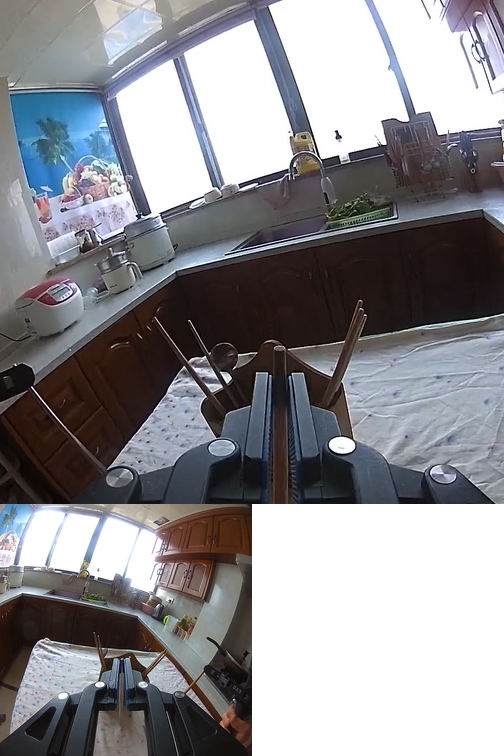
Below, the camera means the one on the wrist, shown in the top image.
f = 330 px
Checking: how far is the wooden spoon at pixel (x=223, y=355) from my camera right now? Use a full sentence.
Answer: The wooden spoon at pixel (x=223, y=355) lies at roughly 37.2 centimeters from the camera.
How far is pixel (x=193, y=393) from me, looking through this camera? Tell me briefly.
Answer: Looking through the camera, pixel (x=193, y=393) is about 60.2 centimeters away.
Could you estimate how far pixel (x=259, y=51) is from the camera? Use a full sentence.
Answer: As far as I can tell, pixel (x=259, y=51) is 186.6 centimeters from the camera.
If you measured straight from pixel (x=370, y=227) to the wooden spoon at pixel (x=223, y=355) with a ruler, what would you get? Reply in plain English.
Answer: Straight-line distance, pixel (x=370, y=227) to the wooden spoon at pixel (x=223, y=355): 99.8 centimeters.
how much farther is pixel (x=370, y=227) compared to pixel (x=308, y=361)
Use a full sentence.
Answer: From the camera, pixel (x=370, y=227) is more distant than pixel (x=308, y=361) by 63.9 centimeters.
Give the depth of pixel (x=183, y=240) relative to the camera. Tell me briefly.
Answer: Along the camera's viewing axis, pixel (x=183, y=240) is 225.3 centimeters out.
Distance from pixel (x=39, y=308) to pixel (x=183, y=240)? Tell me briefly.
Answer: The distance separating pixel (x=183, y=240) and pixel (x=39, y=308) is roughly 121.1 centimeters.
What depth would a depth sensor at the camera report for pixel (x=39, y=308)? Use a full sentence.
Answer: The estimated depth of pixel (x=39, y=308) from the camera is 114.6 centimeters.
